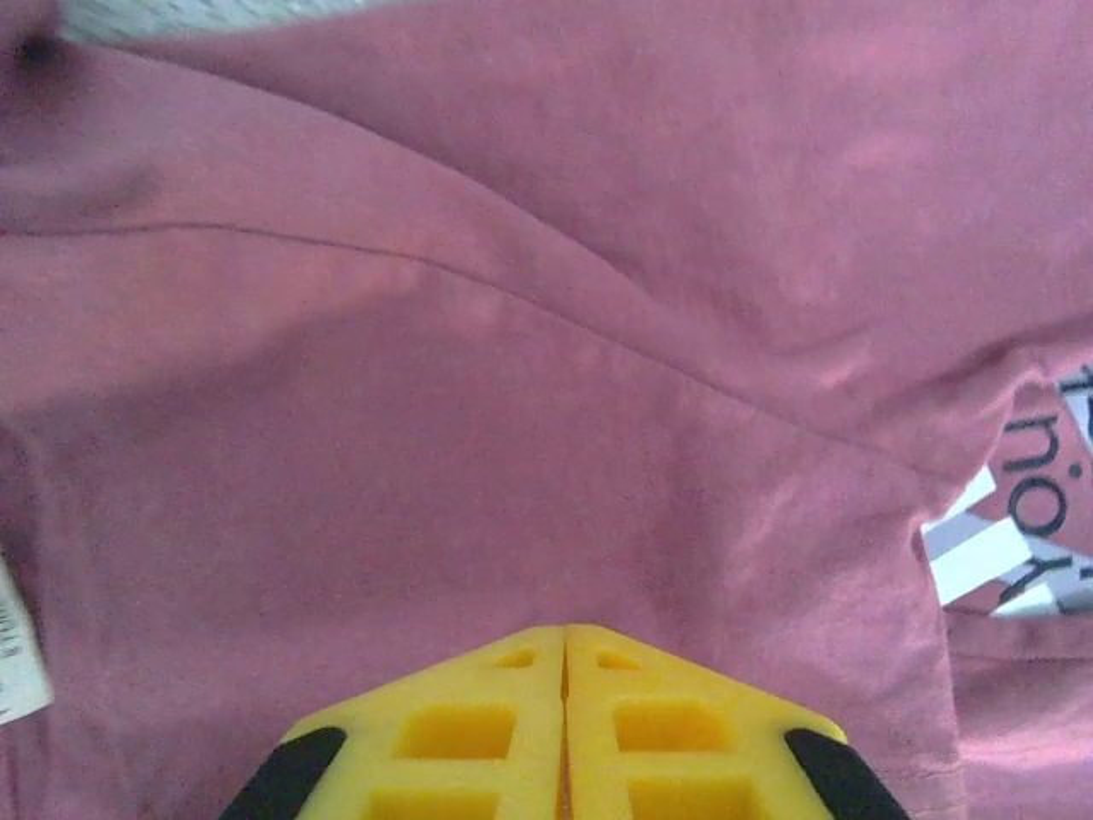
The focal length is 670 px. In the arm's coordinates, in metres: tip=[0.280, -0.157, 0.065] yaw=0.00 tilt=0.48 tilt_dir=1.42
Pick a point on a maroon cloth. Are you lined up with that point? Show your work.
Maroon cloth: at (514, 342)
Spot straight below the gripper: (546, 582)
Offset right in the picture ≈ -0.007 m
Offset up in the picture ≈ 0.051 m
Picture right, in the arm's axes = (cos(yaw), sin(yaw)) = (cos(0.00), sin(0.00)) = (1.000, 0.000)
Picture up, in the arm's axes = (-sin(yaw), cos(yaw)) = (0.000, 1.000)
Move = offset right × picture right + offset up × picture up = -0.007 × (1.000, 0.000) + 0.051 × (0.000, 1.000) = (-0.007, 0.051) m
Target = tip + move = (0.280, -0.157) + (-0.007, 0.051) = (0.273, -0.106) m
Length of the move = √((-0.007)² + 0.051²) = 0.051 m
Lined up (within 0.02 m)? 0.051 ≥ 0.02, so no
